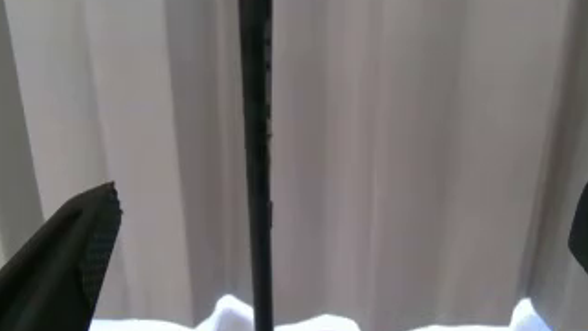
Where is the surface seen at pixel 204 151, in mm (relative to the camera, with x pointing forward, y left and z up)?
(1145, 167, 24)

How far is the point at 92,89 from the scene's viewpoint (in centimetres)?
105.3

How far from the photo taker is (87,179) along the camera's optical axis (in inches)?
43.70

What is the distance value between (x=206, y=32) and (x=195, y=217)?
1.162 feet

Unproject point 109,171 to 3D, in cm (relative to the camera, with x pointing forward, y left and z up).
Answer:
(110.0, 33.6, -1.3)

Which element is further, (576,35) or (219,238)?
(219,238)

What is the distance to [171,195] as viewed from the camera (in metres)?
1.12

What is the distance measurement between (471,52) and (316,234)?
1.463ft

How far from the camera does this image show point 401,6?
97.7 centimetres

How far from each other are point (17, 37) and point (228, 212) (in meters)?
0.49

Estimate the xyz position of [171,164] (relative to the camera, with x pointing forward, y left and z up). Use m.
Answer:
(1.088, 0.219, 0.000)

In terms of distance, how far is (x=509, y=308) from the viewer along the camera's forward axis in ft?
3.98

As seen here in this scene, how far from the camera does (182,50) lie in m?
1.05

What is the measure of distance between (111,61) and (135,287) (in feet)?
1.50

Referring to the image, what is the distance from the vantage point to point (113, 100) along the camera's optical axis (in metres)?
1.05

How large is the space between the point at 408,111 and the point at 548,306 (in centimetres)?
51.8

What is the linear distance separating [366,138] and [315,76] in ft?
0.47

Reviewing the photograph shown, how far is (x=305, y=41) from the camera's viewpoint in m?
1.03

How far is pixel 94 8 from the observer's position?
98.6 centimetres
